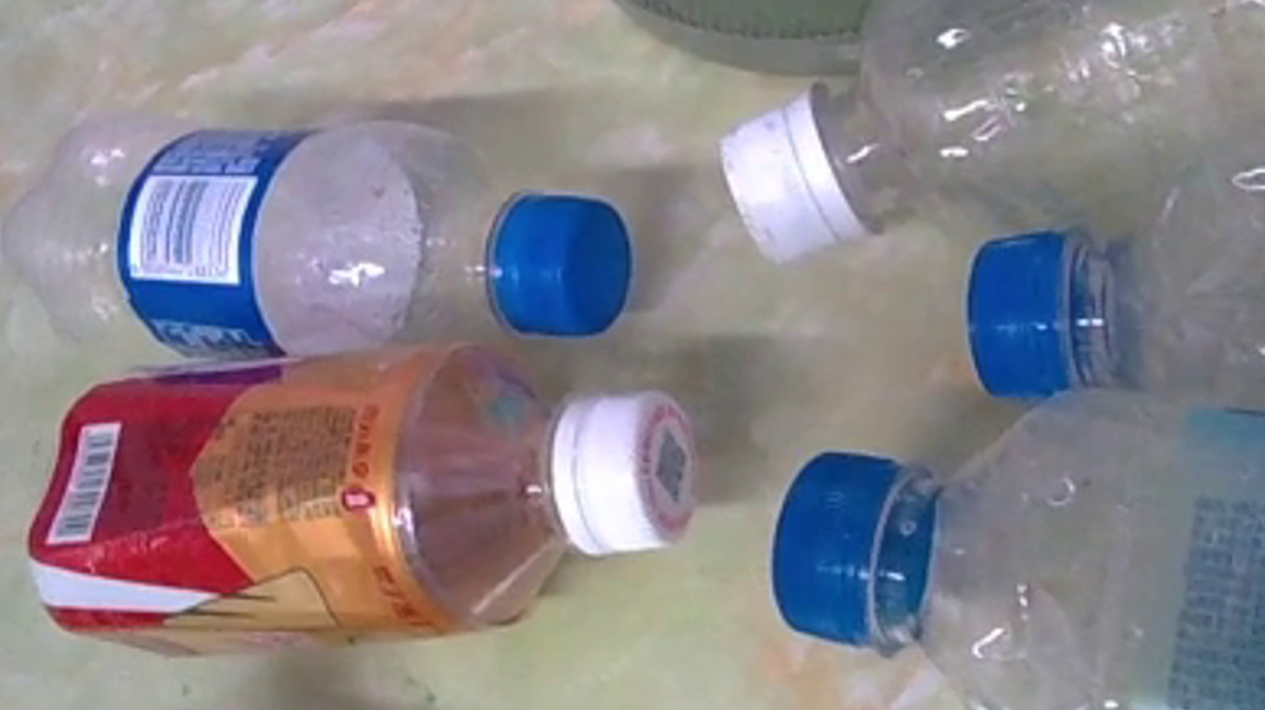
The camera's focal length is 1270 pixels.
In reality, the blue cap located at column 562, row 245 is 1.2 inches wide.
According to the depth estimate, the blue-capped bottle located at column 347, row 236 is 10.6 inches from the camera.
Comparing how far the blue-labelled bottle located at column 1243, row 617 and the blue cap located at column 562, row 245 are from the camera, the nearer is the blue-labelled bottle.
